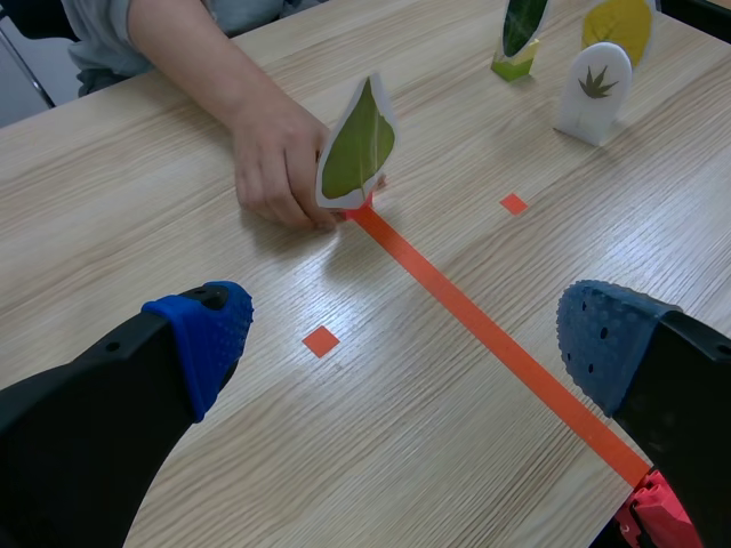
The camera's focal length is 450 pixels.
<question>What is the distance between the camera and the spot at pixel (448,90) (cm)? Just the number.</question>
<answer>48.5</answer>
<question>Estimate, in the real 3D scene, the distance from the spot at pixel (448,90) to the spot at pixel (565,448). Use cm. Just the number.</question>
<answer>37.3</answer>
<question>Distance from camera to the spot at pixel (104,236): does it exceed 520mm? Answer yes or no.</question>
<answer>no</answer>
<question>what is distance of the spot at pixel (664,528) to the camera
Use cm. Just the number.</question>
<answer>26.0</answer>
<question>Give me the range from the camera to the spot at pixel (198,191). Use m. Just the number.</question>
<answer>0.404</answer>
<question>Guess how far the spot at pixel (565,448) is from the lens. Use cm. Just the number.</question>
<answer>29.8</answer>
